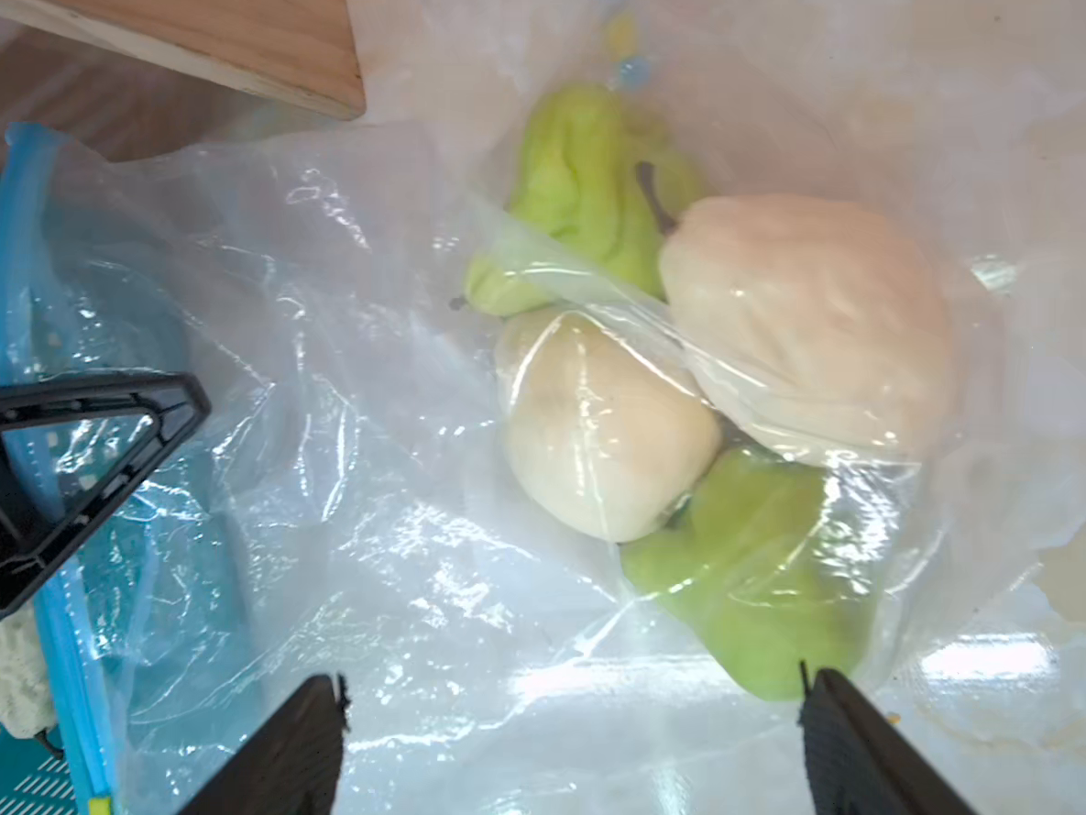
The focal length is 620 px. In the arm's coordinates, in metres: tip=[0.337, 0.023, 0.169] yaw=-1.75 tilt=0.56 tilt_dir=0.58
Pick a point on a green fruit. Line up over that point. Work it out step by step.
Green fruit: pixel (754, 564)
Where the gripper would land: (702, 514)
Error right in the picture ~ 0.016 m
Error up in the picture ~ -0.011 m
Picture right, in the arm's axes = (cos(yaw), sin(yaw)) = (cos(-1.75), sin(-1.75)) = (-0.178, -0.984)
Picture up, in the arm's axes = (-sin(yaw), cos(yaw)) = (0.984, -0.178)
Move = error right * picture right + error up * picture up = 0.016 * (-0.178, -0.984) + (-0.011) * (0.984, -0.178) = (-0.014, -0.014) m
Target = tip + move = (0.337, 0.023) + (-0.014, -0.014) = (0.323, 0.009) m
Length of the move = sqrt((-0.014)**2 + (-0.014)**2) = 0.01980 m
Already lined up (within 0.02 m)? 0.01980 < 0.02, so yes
